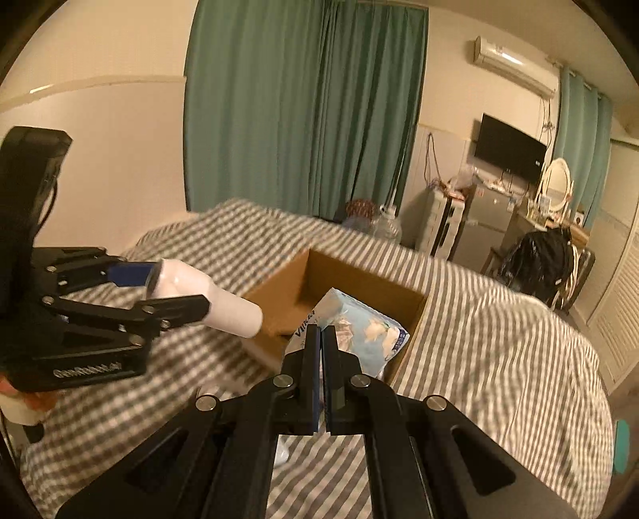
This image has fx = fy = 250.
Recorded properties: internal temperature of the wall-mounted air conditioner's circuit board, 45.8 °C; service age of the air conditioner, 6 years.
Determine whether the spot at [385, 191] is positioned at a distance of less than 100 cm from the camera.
no

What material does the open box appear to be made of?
The open box appears to be made of cardboard.

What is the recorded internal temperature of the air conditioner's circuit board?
The recorded internal temperature of the air conditioner's circuit board is 45.8 °C.

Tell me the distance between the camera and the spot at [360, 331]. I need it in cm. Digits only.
13.0

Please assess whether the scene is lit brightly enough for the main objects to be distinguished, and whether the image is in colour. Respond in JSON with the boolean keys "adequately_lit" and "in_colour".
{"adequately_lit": true, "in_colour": true}

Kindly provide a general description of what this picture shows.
The picture shows a bedroom in which black robotic grippers are positioned over a bed with a checked cover, on which an open box holding a plastic package rests, with curtains, a television and an air conditioner in the background.

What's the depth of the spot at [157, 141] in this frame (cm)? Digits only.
62.3

